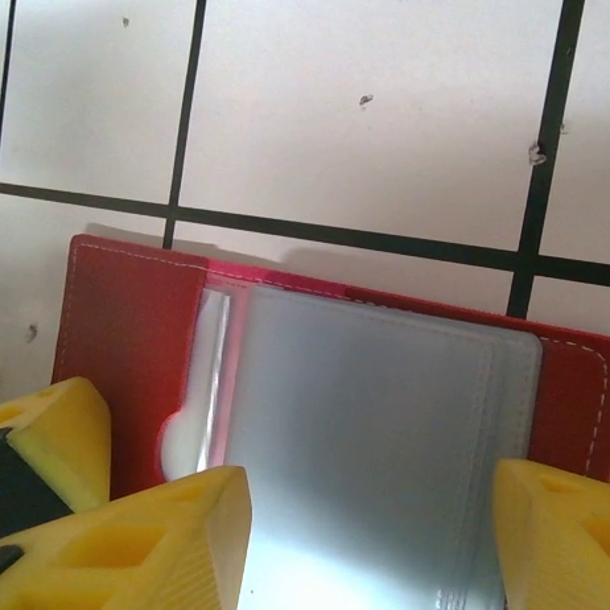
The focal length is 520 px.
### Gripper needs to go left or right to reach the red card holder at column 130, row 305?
left

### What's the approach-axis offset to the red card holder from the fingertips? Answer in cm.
6.5

